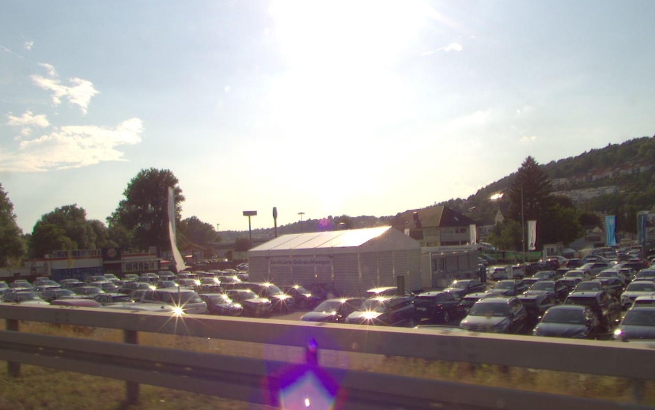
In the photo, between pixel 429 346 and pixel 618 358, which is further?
pixel 429 346

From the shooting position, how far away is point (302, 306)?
109ft

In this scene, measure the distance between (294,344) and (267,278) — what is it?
21.7 m

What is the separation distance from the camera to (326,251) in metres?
38.9

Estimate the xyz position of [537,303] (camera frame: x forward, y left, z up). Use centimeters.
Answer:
(2269, -952, -428)

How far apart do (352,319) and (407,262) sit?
22224 mm

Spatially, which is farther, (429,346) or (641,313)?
(641,313)

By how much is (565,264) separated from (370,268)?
52.5 metres

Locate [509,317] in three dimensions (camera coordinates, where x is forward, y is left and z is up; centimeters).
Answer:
(1902, -692, -415)

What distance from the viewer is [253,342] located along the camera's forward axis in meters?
21.9

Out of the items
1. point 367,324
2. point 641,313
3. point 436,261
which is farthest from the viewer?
point 436,261

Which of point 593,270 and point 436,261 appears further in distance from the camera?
point 593,270

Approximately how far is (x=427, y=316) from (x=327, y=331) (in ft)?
19.3

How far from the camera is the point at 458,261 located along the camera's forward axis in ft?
175

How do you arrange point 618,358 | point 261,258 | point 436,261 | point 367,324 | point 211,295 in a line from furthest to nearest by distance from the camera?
point 436,261
point 261,258
point 211,295
point 367,324
point 618,358

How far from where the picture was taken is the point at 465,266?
54718 millimetres

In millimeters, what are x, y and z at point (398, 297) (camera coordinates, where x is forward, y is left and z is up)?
(26438, -3786, -4715)

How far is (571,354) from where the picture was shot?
1723cm

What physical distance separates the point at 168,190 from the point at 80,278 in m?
42.6

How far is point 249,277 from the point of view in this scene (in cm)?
4372

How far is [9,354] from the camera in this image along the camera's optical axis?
490cm

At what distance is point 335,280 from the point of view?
125 ft

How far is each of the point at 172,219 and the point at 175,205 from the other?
1146mm
